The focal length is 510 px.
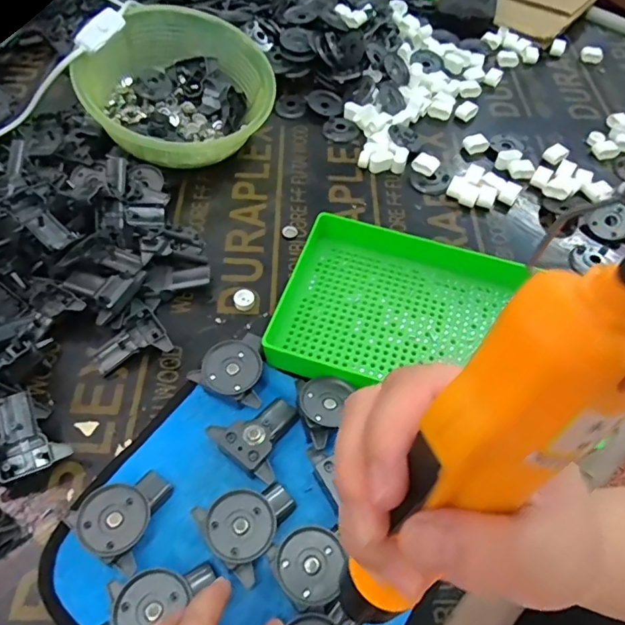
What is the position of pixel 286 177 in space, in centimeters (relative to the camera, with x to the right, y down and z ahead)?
(-2.7, -14.2, 54.0)

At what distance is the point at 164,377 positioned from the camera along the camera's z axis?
0.40m

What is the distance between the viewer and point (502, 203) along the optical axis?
520 millimetres

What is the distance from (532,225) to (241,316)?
30.2 centimetres

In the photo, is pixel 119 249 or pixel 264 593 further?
pixel 119 249

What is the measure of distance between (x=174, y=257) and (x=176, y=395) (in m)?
0.12

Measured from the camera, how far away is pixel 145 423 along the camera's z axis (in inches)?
14.93

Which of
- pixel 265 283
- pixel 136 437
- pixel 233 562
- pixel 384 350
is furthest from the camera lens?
pixel 265 283

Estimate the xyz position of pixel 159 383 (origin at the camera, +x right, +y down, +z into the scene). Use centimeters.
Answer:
(-11.9, 5.5, 39.9)

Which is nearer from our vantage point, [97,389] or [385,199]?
[97,389]

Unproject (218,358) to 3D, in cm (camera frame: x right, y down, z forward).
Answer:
(-6.9, 3.4, 37.8)

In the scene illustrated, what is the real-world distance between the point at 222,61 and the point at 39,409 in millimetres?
409

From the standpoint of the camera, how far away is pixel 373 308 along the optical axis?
1.423 ft

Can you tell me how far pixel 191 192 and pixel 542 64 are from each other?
1.675 ft

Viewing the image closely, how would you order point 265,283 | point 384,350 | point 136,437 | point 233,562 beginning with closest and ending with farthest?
point 233,562, point 136,437, point 384,350, point 265,283

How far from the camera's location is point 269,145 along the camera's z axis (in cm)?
56.7

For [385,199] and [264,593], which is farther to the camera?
[385,199]

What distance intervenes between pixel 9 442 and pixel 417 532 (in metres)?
0.31

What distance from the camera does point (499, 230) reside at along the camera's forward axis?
506 mm

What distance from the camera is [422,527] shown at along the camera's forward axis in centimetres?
14.5

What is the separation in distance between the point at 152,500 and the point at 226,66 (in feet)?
1.50

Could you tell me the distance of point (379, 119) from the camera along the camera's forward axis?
0.57 m

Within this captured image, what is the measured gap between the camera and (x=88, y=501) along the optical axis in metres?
0.32
